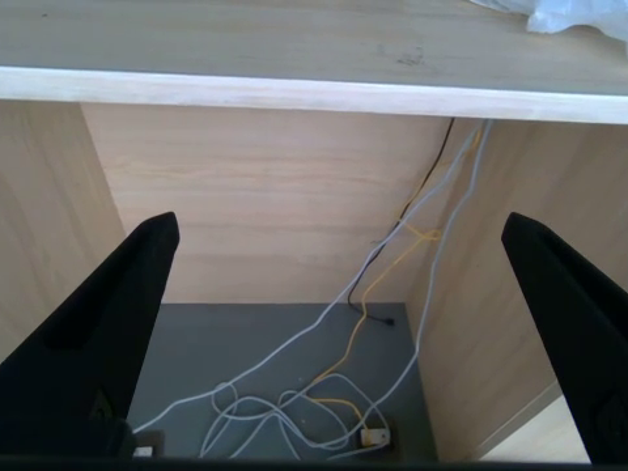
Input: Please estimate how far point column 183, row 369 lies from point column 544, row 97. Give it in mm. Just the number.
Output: 1020
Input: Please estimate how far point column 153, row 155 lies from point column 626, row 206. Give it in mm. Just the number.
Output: 750
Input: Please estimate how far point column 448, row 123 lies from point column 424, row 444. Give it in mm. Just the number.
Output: 725
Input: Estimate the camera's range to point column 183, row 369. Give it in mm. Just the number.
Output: 1068
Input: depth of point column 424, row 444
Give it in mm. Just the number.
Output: 1010
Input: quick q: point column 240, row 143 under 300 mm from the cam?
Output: No
